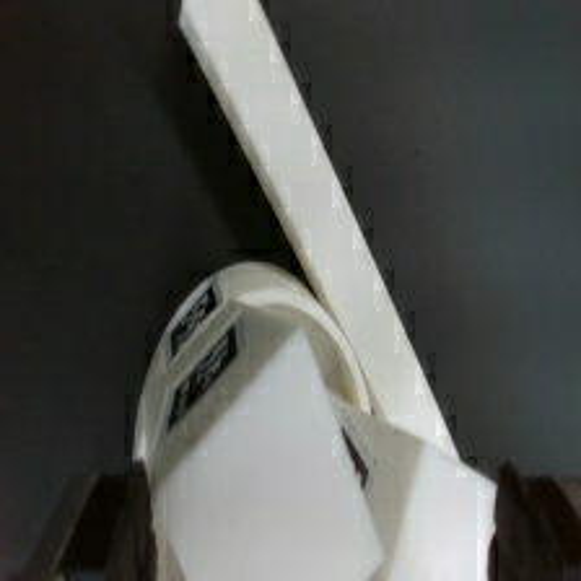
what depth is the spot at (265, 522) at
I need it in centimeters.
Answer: 8.5 centimeters.
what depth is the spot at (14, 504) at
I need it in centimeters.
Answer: 16.6 centimeters.
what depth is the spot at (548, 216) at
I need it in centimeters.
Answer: 23.4 centimeters.
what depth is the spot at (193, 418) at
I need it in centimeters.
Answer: 9.0 centimeters.
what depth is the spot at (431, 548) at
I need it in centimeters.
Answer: 11.3 centimeters.
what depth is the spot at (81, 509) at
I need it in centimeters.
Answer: 7.1 centimeters.
